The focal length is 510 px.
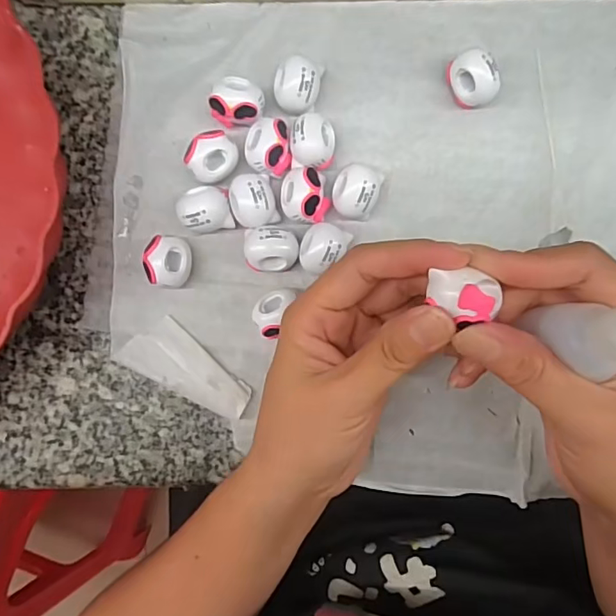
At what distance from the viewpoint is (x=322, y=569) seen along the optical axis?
0.291 m

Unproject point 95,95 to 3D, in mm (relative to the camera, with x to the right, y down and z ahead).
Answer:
(-108, -108, 270)

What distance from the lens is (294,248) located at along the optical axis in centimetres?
24.6

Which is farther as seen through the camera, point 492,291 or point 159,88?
point 159,88

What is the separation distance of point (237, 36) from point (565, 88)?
164 mm

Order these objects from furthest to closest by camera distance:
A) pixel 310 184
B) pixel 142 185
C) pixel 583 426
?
pixel 142 185 > pixel 310 184 > pixel 583 426

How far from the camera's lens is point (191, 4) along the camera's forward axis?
264 millimetres

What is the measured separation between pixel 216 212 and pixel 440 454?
0.160m

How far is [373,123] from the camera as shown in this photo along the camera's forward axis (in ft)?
0.839

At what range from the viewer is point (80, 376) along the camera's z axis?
0.883 feet

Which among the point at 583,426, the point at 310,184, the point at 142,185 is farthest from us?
the point at 142,185

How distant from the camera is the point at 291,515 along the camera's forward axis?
0.218 m

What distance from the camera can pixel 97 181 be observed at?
268mm

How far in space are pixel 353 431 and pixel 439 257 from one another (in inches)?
2.82

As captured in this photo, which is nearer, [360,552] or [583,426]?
[583,426]

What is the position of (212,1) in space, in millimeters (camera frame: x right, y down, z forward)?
(-47, -153, 262)

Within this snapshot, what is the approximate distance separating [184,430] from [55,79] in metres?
0.191

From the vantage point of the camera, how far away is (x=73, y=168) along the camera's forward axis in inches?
10.61

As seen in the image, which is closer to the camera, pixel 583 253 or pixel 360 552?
pixel 583 253

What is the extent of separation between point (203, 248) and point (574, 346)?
0.175 m

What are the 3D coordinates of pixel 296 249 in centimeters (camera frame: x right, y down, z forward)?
(-0.5, -2.8, 24.6)

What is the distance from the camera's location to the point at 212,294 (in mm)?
262

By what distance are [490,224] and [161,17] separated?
193mm
